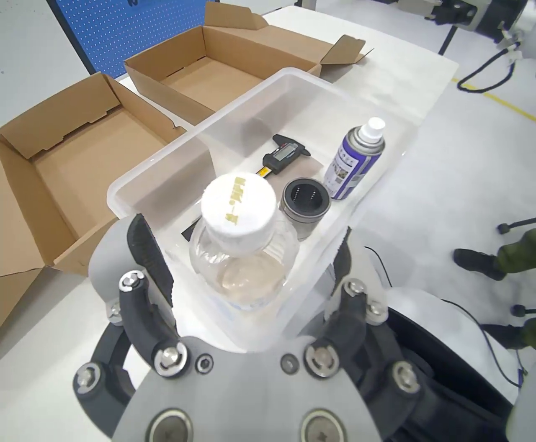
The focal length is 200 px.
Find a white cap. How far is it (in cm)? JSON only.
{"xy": [371, 132], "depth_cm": 20.0}
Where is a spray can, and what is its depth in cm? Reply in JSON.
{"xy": [362, 147], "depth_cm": 21.0}
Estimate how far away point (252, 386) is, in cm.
5.4
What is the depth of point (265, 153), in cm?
33.7
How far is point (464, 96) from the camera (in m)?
1.638
